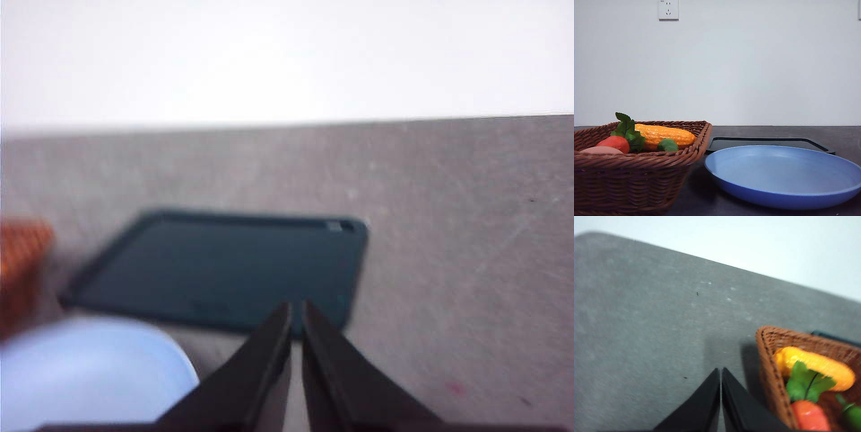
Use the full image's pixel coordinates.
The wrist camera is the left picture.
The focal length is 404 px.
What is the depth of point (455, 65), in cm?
64.9
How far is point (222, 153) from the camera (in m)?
0.655
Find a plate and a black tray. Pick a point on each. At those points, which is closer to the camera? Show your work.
Plate: at (90, 377), depth ≈ 28.9 cm
Black tray: at (225, 270), depth ≈ 36.8 cm
Comparison: 28.9 < 36.8
Closer to the camera: plate
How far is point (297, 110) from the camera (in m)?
0.748
